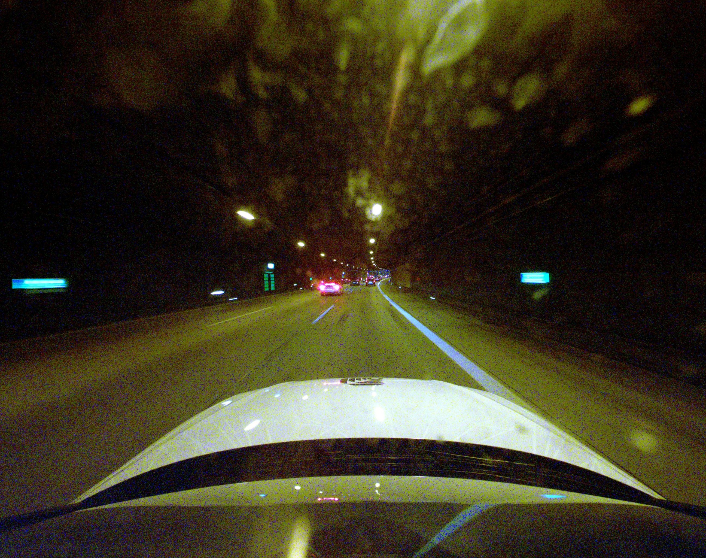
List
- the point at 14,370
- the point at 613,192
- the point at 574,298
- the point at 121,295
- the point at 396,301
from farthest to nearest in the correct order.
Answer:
the point at 396,301
the point at 121,295
the point at 574,298
the point at 613,192
the point at 14,370

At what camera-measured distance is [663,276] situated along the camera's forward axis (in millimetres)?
4856

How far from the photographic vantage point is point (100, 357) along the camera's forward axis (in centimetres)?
530

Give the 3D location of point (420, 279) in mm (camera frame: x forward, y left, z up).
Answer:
(26363, -6295, -243)

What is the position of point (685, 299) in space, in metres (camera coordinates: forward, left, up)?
(4.53, -5.62, -0.37)

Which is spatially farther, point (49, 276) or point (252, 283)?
point (252, 283)

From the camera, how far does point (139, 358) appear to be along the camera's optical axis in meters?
5.16

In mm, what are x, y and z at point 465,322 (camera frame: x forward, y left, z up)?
(8935, -3640, -1495)

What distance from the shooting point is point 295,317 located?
1054 cm

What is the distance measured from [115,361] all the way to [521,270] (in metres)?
11.4

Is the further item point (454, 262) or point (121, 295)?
point (454, 262)

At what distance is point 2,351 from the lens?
590 centimetres

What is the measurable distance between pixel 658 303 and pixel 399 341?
4.93 meters

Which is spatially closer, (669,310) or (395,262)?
(669,310)

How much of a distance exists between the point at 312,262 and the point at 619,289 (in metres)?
45.4

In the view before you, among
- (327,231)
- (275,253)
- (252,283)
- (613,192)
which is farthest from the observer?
(275,253)

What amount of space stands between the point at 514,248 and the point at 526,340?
447cm

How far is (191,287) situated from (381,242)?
1766 cm

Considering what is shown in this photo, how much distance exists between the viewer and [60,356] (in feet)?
17.7

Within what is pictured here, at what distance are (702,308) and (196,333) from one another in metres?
10.8

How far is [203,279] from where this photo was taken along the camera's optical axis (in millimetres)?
17390

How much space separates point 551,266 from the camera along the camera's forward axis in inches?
305

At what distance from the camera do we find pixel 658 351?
184 inches
